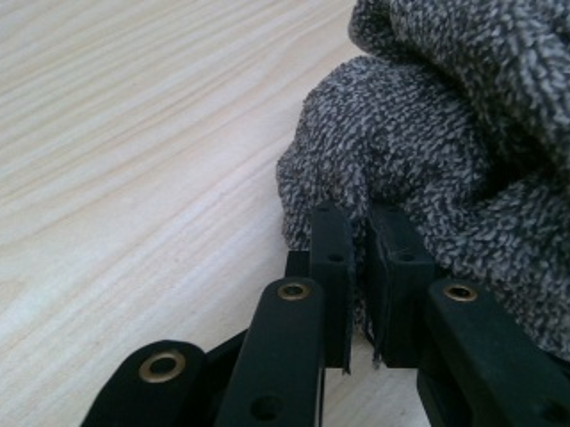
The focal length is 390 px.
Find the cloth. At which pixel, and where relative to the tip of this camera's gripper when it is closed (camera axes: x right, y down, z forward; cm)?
(497, 152), offset (2.8, -2.2, -2.8)

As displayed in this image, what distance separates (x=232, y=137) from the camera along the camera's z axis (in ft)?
0.52

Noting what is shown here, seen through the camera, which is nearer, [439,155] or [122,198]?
[439,155]

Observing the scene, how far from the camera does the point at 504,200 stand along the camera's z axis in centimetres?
8.1

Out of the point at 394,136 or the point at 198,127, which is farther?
the point at 198,127

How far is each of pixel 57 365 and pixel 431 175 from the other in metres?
0.12

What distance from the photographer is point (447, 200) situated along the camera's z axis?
88 millimetres

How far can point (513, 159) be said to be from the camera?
8.0 centimetres

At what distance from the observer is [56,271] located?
13.3 centimetres

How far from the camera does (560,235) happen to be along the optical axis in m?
0.07

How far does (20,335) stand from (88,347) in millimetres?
21

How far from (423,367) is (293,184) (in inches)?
2.42

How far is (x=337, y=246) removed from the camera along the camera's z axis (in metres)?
0.08

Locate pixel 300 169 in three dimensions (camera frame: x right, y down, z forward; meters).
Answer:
(0.005, -0.012, 0.110)

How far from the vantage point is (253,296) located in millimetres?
127

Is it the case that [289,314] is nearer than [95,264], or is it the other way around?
[289,314]

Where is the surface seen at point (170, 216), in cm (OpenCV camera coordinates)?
(-4.0, 0.1, 14.2)

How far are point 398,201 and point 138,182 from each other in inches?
3.87
